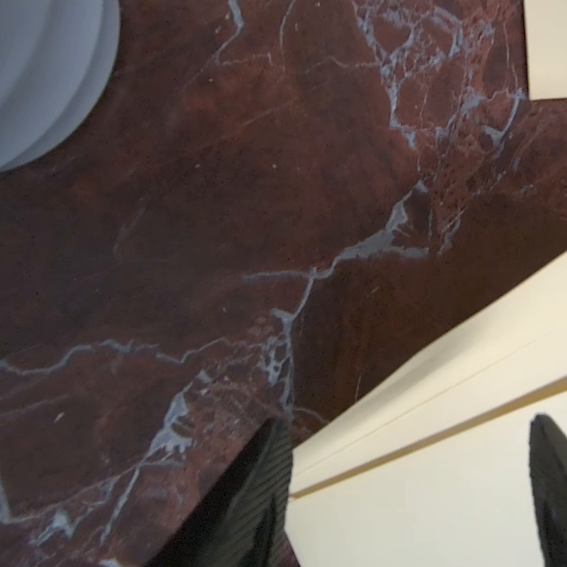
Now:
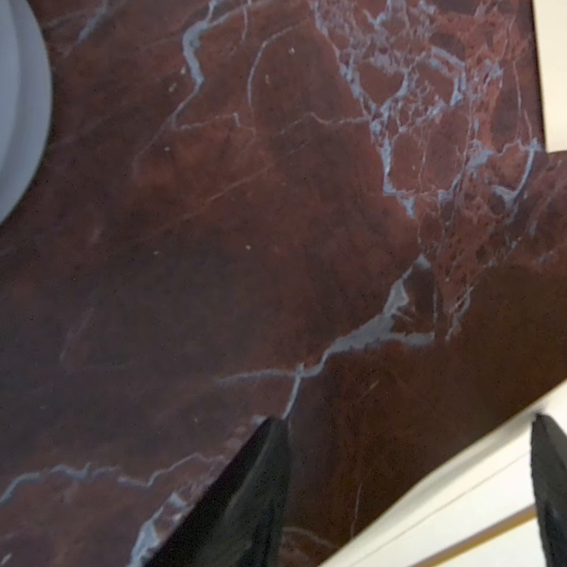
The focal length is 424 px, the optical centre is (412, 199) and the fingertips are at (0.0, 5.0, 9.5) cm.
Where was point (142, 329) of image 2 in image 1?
[182, 230]
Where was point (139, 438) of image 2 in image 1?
[176, 322]
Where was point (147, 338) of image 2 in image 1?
[186, 237]
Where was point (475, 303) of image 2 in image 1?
[464, 225]
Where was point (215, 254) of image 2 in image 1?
[246, 170]
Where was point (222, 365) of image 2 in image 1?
[248, 264]
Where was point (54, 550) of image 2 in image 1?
[99, 412]
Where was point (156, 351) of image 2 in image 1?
[194, 249]
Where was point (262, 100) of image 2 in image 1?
[291, 44]
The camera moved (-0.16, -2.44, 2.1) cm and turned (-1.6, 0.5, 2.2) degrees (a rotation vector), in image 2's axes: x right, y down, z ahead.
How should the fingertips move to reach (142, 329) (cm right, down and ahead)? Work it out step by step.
Match in image 1: (182, 230)
Lens distortion: small
With the camera's turn undone = (182, 230) rotated by (1.6, -0.5, -2.2) degrees = (179, 227)
Parallax in y = 227 − 329 = -102 px
Pixels from centre = 227 − 199 = 28 px
Depth = (focal length × move down − pixels from centre × move ahead) ÷ parallax = (424 × (-2.44) − 28 × 2.1) ÷ (-102) = (-1034.56 − 58.8) ÷ (-102) = -1093.36 ÷ (-102) = 10.7 cm
Right of the camera ≈ -6.8 cm
Down from the camera ≈ 3.1 cm
Offset = (right, down, depth) − fingertips = (-6.8, 3.1, 10.7) − (0.0, 5.0, 9.5) = (-6.8, -1.9, 1.2) cm
If I closed now, would that point be between the fingertips? no
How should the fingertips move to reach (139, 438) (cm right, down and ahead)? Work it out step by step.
Match in image 1: (176, 322)
Lens distortion: small
With the camera's turn undone = (176, 322) rotated by (1.6, -0.5, -2.2) degrees = (178, 319)
Parallax in y = 319 − 438 = -119 px
Pixels from centre = 319 − 199 = 120 px
Depth = (focal length × move down − pixels from centre × move ahead) ÷ parallax = (424 × (-2.44) − 120 × 2.1) ÷ (-119) = (-1034.56 − 252) ÷ (-119) = -1286.56 ÷ (-119) = 10.8 cm
Right of the camera ≈ -7.0 cm
Down from the camera ≈ 5.7 cm
Offset = (right, down, depth) − fingertips = (-7.0, 5.7, 10.8) − (0.0, 5.0, 9.5) = (-7.0, 0.7, 1.3) cm
If I closed now, would that point be between the fingertips? no
